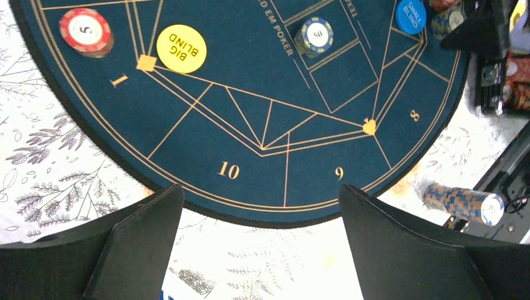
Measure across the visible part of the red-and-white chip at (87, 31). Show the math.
True size ≈ 4.0 cm
Edge pixels: (72, 47), (102, 17)
Apparent size = √((102 − 72)² + (47 − 17)²) = 42 px
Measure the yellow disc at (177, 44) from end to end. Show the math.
True size ≈ 5.2 cm
Edge pixels: (163, 30), (199, 67)
Apparent size = √((199 − 163)² + (67 − 30)²) = 52 px
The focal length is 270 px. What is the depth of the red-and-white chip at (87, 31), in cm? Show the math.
Distance from the camera = focal length × true size ÷ apparent size = 270 × 4.0 ÷ 42 = 25.7 cm
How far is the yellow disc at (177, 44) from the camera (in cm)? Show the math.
Distance from the camera = focal length × true size ÷ apparent size = 270 × 5.2 ÷ 52 = 27.0 cm
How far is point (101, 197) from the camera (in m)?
0.278
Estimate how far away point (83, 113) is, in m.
0.266
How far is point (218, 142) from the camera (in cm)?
30.7
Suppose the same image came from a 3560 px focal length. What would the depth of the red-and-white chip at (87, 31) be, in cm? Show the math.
Distance from the camera = focal length × true size ÷ apparent size = 3560 × 4.0 ÷ 42 = 339.0 cm
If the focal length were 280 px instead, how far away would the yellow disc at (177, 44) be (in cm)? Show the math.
Distance from the camera = focal length × true size ÷ apparent size = 280 × 5.2 ÷ 52 = 28.0 cm
